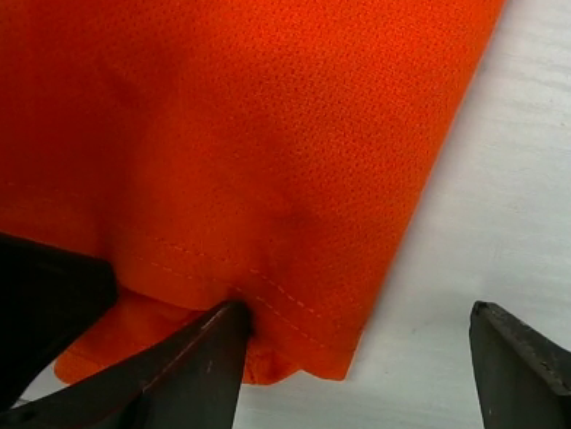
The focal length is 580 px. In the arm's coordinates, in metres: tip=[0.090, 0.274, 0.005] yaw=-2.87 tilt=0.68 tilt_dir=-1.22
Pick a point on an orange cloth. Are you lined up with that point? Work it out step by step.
Orange cloth: pixel (197, 88)
Going straight down, the gripper lands at: (356, 315)
Offset right in the picture ≈ -0.034 m
Offset up in the picture ≈ 0.057 m
Picture right, in the arm's axes = (cos(yaw), sin(yaw)) = (cos(-2.87), sin(-2.87)) = (-0.963, -0.268)
Picture up, in the arm's axes = (-sin(yaw), cos(yaw)) = (0.268, -0.963)
Move = offset right · picture right + offset up · picture up = -0.034 · (-0.963, -0.268) + 0.057 · (0.268, -0.963) = (0.048, -0.046) m
Goal = tip + move = (0.090, 0.274) + (0.048, -0.046) = (0.138, 0.228) m
Length of the move = √(0.048² + (-0.046)²) = 0.066 m
Lined up (within 0.02 m)? 0.066 ≥ 0.02, so no
